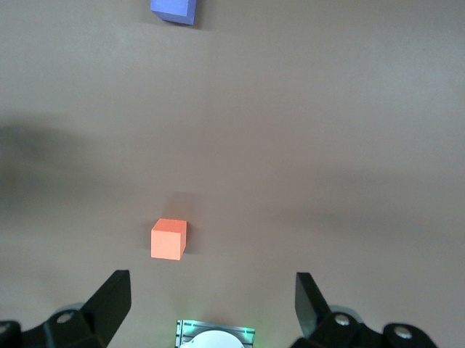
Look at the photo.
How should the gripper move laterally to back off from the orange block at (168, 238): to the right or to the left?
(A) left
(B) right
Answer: (B)
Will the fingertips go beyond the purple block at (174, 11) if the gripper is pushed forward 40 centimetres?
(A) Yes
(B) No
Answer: (A)
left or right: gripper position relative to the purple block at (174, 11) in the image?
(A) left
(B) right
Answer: (B)
